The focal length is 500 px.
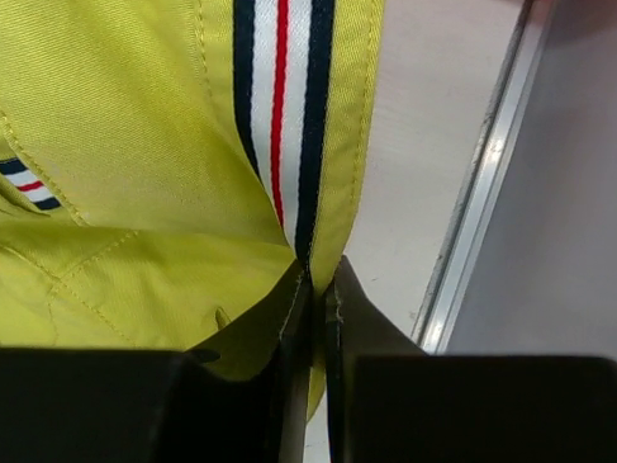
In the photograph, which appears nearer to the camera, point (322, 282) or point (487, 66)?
point (322, 282)

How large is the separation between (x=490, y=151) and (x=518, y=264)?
6.4cm

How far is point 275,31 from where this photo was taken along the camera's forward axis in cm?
9.7

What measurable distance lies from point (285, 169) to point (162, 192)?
42 millimetres

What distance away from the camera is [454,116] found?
9.71 inches

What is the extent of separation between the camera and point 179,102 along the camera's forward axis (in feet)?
0.393

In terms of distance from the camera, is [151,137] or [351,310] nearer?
[351,310]

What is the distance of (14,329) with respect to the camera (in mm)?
199

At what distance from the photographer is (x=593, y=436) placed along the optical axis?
3.0 centimetres

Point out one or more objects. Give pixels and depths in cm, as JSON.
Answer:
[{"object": "metal rail", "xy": [483, 192], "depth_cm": 27.1}]

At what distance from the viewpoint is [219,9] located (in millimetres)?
100

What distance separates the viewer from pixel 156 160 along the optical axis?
0.126m

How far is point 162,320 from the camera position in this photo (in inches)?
7.54

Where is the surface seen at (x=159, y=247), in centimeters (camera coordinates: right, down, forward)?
(-5.5, 0.6, 18.7)

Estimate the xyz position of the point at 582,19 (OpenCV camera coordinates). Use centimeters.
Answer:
(14.6, -11.3, 24.9)

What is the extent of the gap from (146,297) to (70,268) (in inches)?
1.15

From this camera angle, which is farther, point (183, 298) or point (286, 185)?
point (183, 298)

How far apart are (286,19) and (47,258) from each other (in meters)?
0.138
